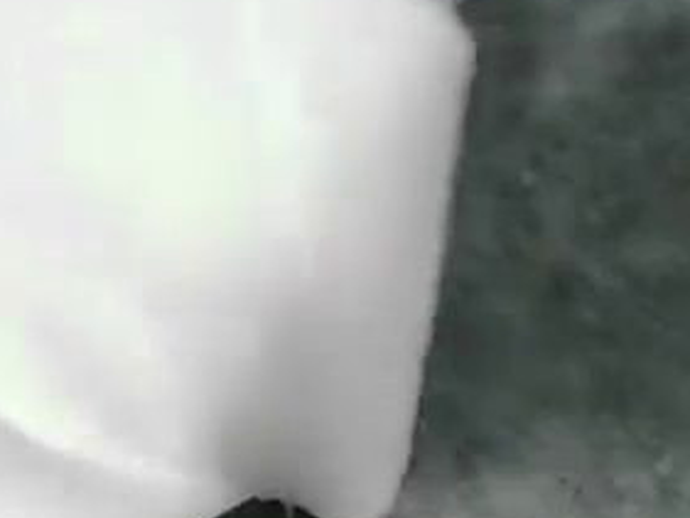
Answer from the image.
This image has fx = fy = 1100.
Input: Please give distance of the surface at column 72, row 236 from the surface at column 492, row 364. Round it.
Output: The distance from the surface at column 72, row 236 to the surface at column 492, row 364 is 0.05 m.
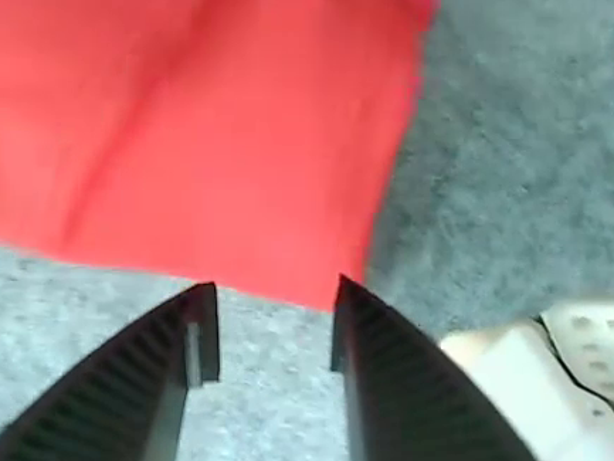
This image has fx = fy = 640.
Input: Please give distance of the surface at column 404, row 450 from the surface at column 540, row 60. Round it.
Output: The distance from the surface at column 404, row 450 to the surface at column 540, row 60 is 0.13 m.
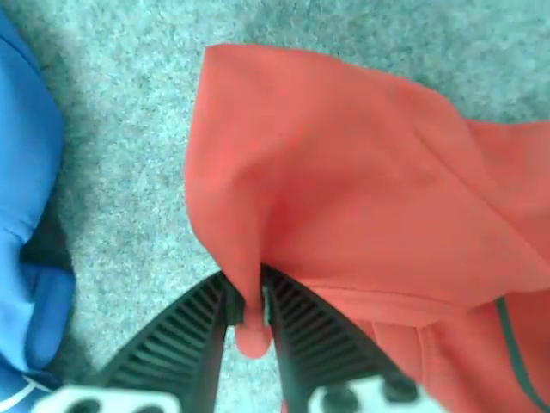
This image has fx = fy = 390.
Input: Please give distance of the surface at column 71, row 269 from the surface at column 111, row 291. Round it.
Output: The distance from the surface at column 71, row 269 to the surface at column 111, row 291 is 0.02 m.
